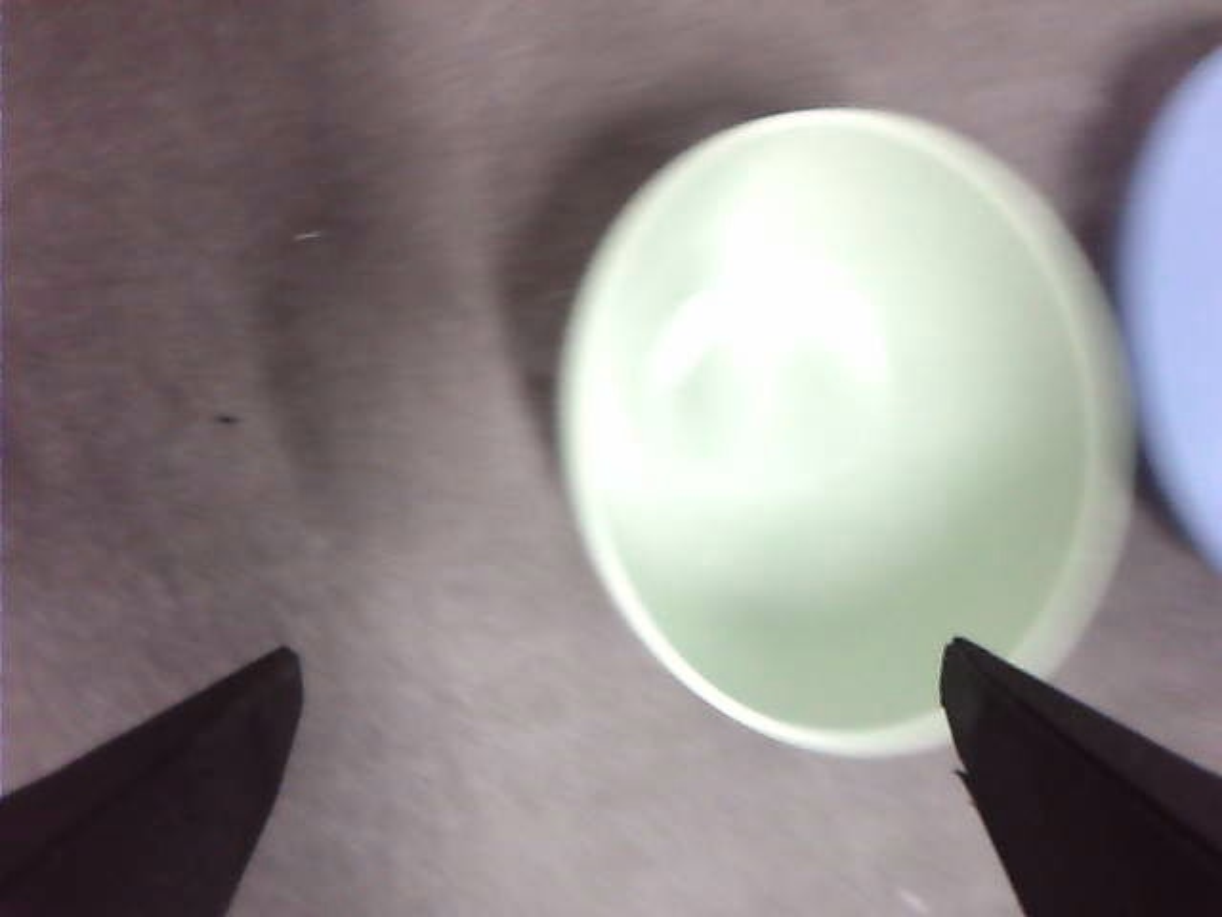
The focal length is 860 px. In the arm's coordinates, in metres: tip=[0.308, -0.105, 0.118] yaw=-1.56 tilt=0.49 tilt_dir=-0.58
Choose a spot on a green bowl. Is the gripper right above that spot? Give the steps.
Green bowl: pixel (841, 421)
Where the gripper would land: (516, 595)
Offset right in the picture ≈ 0.088 m
Offset up in the picture ≈ 0.045 m
Picture right, in the arm's axes = (cos(yaw), sin(yaw)) = (cos(-1.56), sin(-1.56)) = (0.011, -1.000)
Picture up, in the arm's axes = (-sin(yaw), cos(yaw)) = (1.000, 0.011)
Move = offset right * picture right + offset up * picture up = 0.088 * (0.011, -1.000) + 0.045 * (1.000, 0.011) = (0.046, -0.088) m
Goal = tip + move = (0.308, -0.105) + (0.046, -0.088) = (0.354, -0.193) m
Length of the move = sqrt(0.046^2 + (-0.088)^2) = 0.099 m
Lined up (within 0.02 m)? 0.099 >= 0.02, so no
